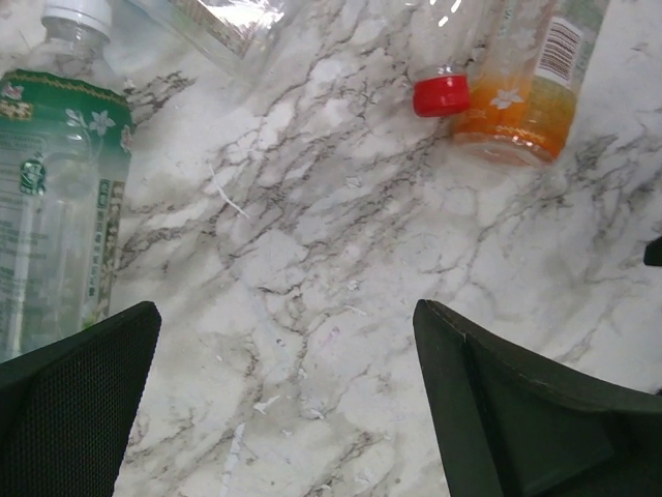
Guess how far the orange bottle located at 511,129 is from the lens. about 9.8 inches
After going 6 inches forward, am I still short of the green-label bottle located at 60,118? no
Is the gripper lined up with the orange bottle located at 511,129 to within 2 inches? no
Left/right offset of the green-label bottle located at 60,118 with respect to the end effector? left by 4.0 inches
